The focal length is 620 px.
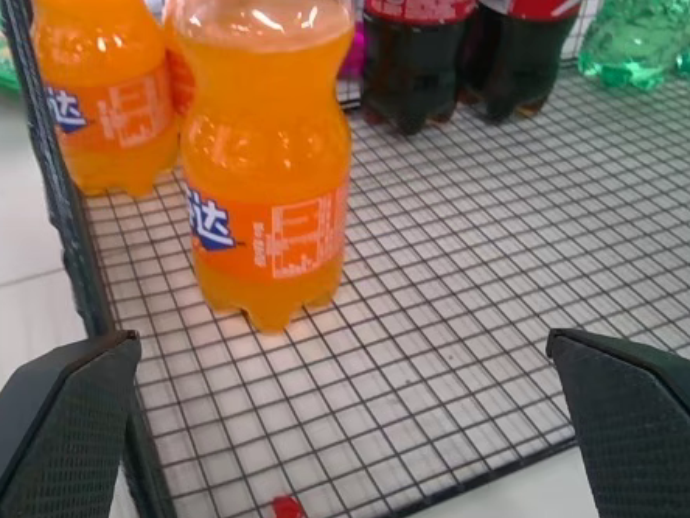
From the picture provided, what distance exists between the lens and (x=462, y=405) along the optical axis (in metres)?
0.234

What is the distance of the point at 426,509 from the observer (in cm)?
19.9

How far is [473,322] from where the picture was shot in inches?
10.54

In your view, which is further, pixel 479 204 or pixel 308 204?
pixel 479 204

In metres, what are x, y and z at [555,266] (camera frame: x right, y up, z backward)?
(0.098, -0.004, -0.298)

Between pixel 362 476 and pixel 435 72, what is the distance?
0.238 metres

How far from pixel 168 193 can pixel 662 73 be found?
13.51 inches

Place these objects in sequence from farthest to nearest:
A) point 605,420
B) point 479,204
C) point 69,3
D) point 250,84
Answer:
point 479,204 → point 69,3 → point 250,84 → point 605,420

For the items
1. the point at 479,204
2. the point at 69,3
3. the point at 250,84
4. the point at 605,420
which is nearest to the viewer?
the point at 605,420

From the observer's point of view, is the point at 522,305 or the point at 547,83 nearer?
the point at 522,305

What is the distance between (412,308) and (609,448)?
0.605 feet

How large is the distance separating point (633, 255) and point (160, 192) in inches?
9.50

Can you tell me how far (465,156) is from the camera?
14.67 inches

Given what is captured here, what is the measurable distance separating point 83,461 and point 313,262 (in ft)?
0.550

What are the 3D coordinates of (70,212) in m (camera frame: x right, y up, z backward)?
(-0.055, 0.010, -0.120)

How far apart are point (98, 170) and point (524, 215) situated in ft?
0.715

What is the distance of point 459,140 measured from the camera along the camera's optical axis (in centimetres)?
38.6

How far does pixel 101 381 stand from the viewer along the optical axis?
0.277 ft

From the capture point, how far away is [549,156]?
37.7 centimetres

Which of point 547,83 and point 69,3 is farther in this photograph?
point 547,83

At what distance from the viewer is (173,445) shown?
0.698ft

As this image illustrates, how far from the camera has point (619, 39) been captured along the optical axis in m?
0.426

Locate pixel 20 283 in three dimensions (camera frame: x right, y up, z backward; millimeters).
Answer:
(-151, -11, -273)
